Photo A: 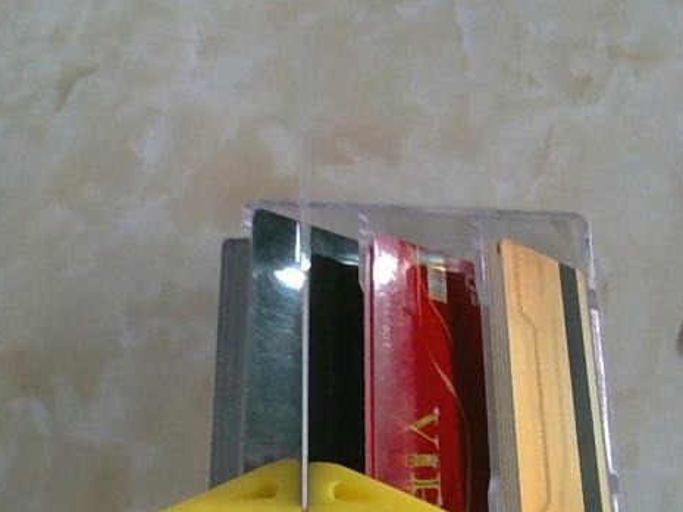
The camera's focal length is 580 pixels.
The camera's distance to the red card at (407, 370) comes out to 161 mm.
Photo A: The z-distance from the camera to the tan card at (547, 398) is 170 mm.
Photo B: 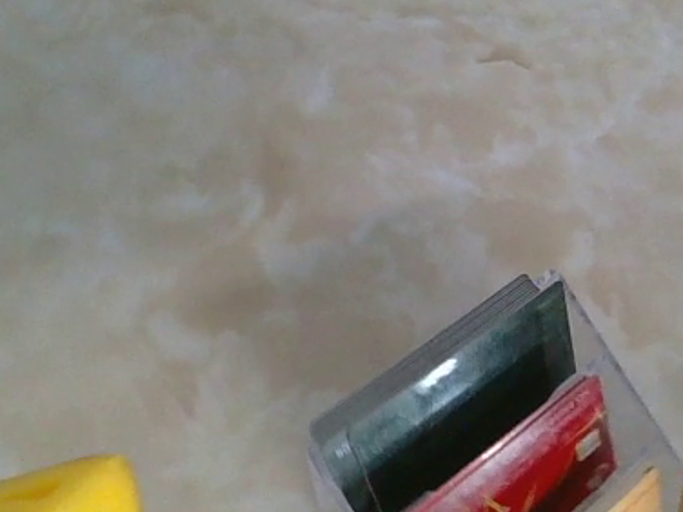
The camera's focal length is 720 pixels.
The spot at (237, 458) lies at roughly 266 mm from the camera.
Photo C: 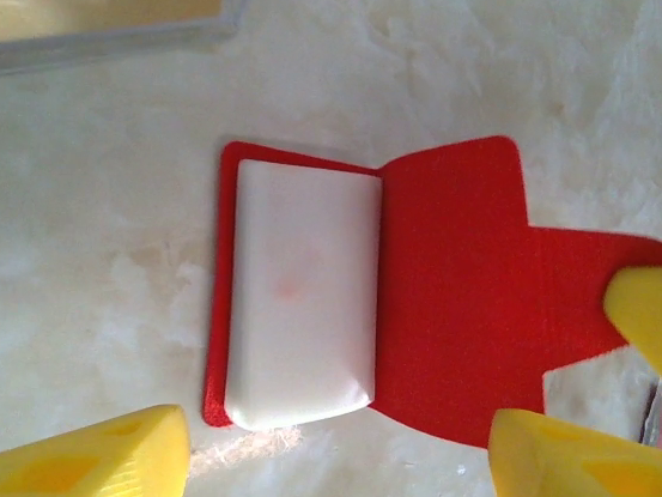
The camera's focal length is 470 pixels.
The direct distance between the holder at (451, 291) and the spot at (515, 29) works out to 186 mm.
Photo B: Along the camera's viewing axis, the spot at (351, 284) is 295 mm out.
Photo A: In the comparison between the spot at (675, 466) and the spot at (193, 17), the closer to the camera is the spot at (675, 466).
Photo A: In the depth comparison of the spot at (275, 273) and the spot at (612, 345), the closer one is the spot at (275, 273).
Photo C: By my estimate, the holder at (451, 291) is 169 mm from the camera.
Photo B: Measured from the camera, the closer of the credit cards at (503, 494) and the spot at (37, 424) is the credit cards at (503, 494).
